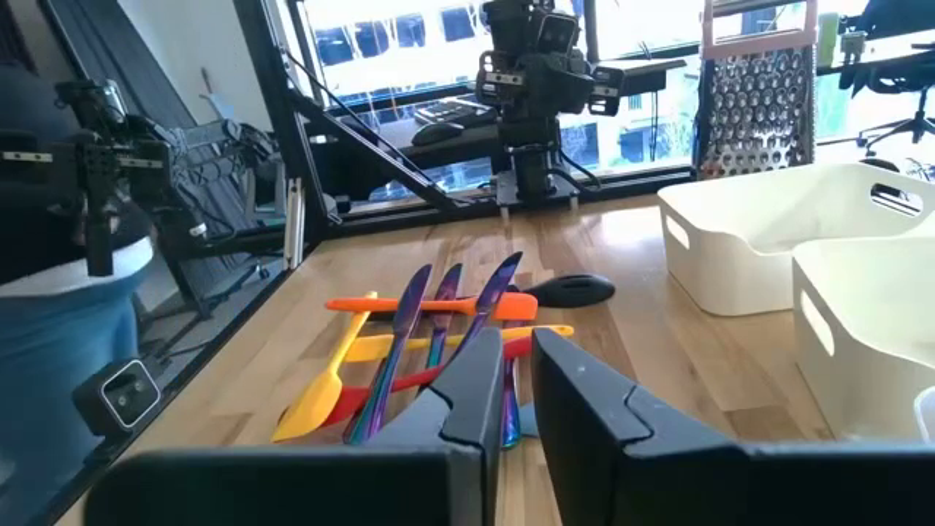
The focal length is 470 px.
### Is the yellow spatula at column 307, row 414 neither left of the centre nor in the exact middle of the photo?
no

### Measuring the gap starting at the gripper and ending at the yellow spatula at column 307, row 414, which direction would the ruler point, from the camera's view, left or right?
left

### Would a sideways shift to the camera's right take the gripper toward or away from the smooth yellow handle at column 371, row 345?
away from

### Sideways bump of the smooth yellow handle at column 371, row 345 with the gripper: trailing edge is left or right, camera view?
right

